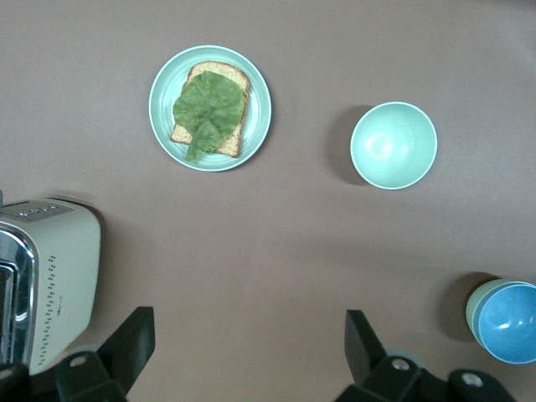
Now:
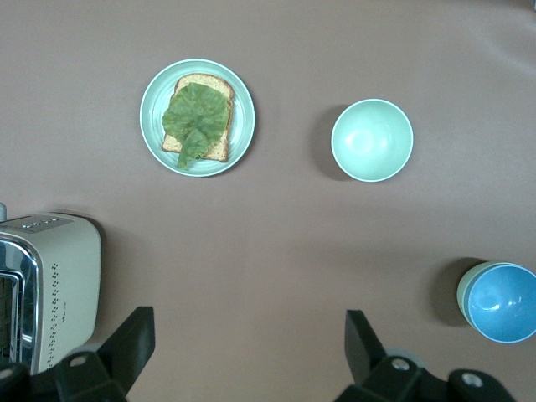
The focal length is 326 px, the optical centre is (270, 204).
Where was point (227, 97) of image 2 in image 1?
[243, 89]
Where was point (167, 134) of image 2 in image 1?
[177, 124]
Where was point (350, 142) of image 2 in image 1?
[369, 145]
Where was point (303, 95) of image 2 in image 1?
[323, 91]
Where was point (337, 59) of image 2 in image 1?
[362, 56]
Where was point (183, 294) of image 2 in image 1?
[184, 291]
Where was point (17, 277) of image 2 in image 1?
[11, 269]
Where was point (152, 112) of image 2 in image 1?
[162, 100]
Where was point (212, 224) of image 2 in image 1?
[218, 221]
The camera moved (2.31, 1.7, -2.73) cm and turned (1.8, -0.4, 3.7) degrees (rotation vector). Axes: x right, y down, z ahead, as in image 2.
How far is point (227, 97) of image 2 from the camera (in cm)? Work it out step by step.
Match in image 1: (243, 89)
Lens distortion: small
Corrected for the turn = (243, 89) rotated by (-1.8, 0.4, -3.7) degrees = (239, 102)
Shift in x = 239 − 227 = 12 px
Pixels from centre = 239 − 270 = -31 px
Depth = (focal length × move right − pixels from centre × move ahead) / shift = (326 × 2.31 − (-31) × (-2.73)) / 12 = (753.06 − 84.63) / 12 = 668.43 / 12 = 55.7 cm
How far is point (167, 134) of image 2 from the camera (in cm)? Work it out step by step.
Match in image 1: (177, 124)
Lens distortion: small
Corrected for the turn = (177, 124) rotated by (-1.8, 0.4, -3.7) degrees = (175, 141)
Shift in x = 175 − 167 = 8 px, too small to triangulate
Depth ≈ 56.0 cm
